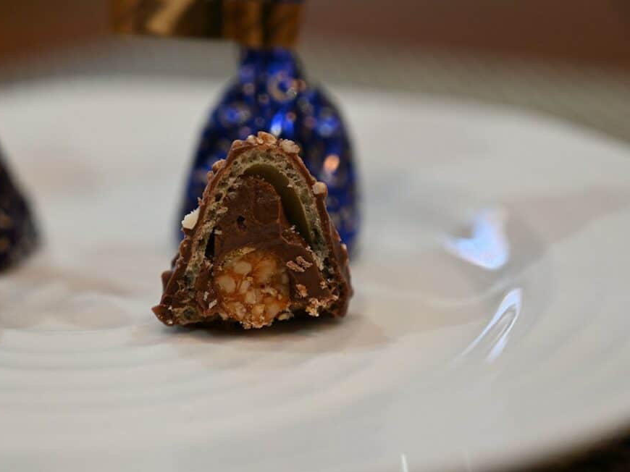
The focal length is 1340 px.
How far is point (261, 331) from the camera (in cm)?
20.4
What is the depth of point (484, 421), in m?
0.17
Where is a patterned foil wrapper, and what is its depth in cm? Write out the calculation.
Pixel: (282, 117)
Edges: (230, 85), (359, 212)
Apparent size = √((359 − 230)² + (212 − 85)²) = 181 px
Physical size ≈ 3.3 cm
Distance from the camera = focal length × physical size ÷ apparent size = 1340 × 3.3 ÷ 181 = 24.4 cm
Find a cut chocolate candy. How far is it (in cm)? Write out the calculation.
Pixel: (257, 245)
Edges: (216, 321), (297, 147)
Apparent size = √((297 − 216)² + (321 − 147)²) = 192 px
Physical size ≈ 2.9 cm
Distance from the camera = focal length × physical size ÷ apparent size = 1340 × 2.9 ÷ 192 = 20.2 cm
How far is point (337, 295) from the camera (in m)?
0.20
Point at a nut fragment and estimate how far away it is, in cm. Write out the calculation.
Pixel: (253, 288)
Edges: (241, 324), (265, 251)
Apparent size = √((265 − 241)² + (324 − 251)²) = 77 px
Physical size ≈ 1.1 cm
Distance from the camera = focal length × physical size ÷ apparent size = 1340 × 1.1 ÷ 77 = 19.1 cm
